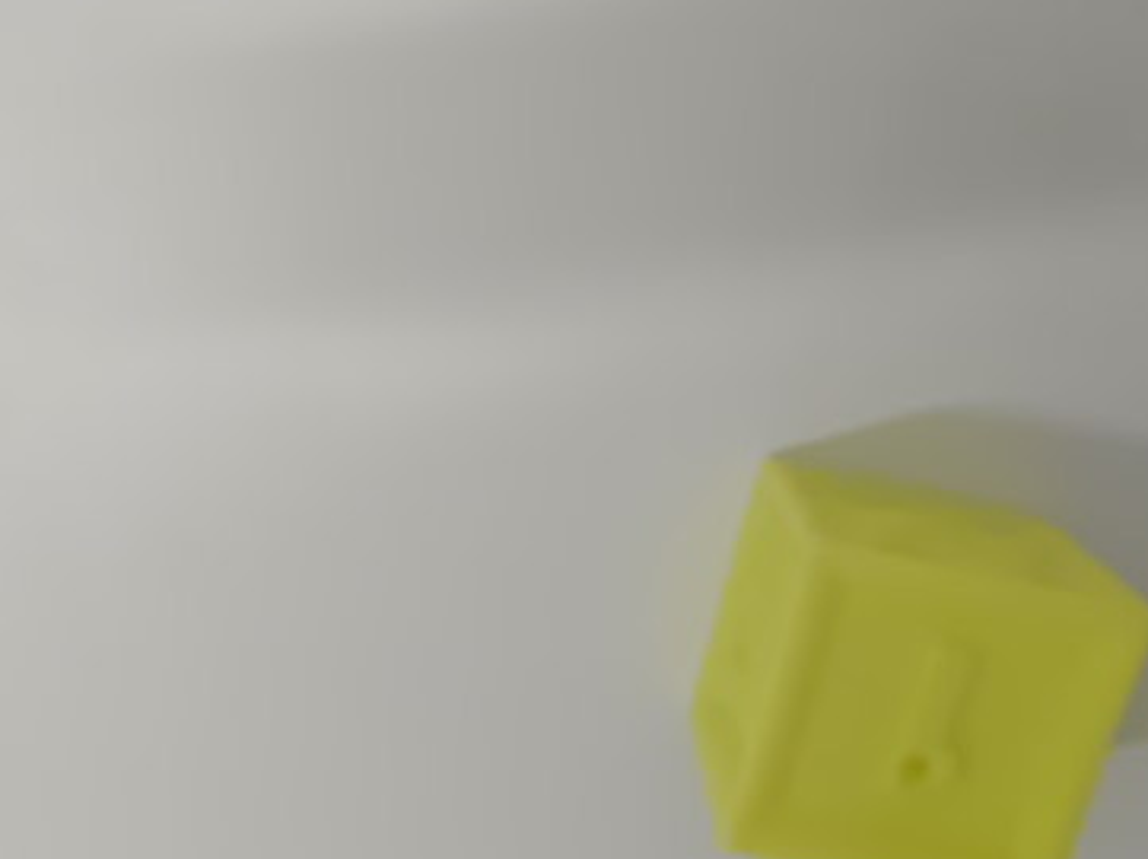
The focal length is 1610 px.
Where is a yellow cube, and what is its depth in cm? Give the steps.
Location: (923, 653)
Endpoints: (713, 636), (1108, 745)
Size in pixels = √((1108 - 713)² + (745 - 636)²) = 410 px
Actual size ≈ 6.8 cm
Distance from the camera = focal length × actual size / size in pixels = 1610 × 6.8 / 410 = 26.7 cm
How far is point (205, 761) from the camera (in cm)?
30.8
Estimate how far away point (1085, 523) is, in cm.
29.5
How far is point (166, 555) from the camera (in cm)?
29.5
